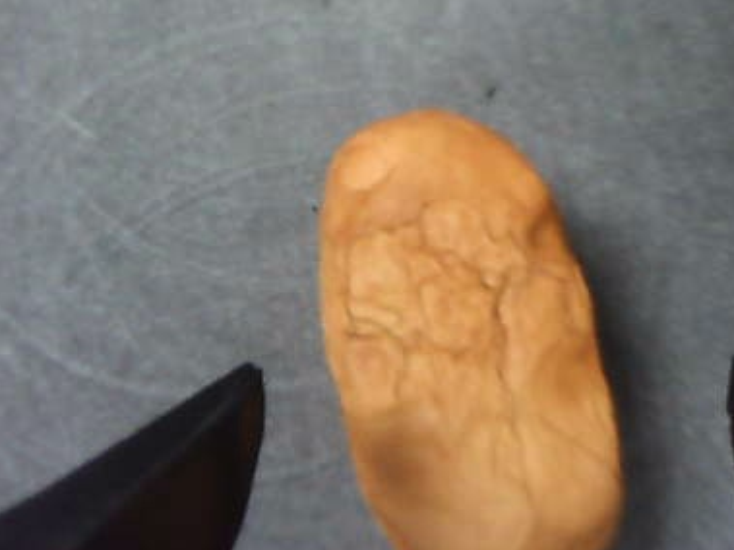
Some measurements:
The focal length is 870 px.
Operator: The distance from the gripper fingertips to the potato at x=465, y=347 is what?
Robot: 2.8 centimetres
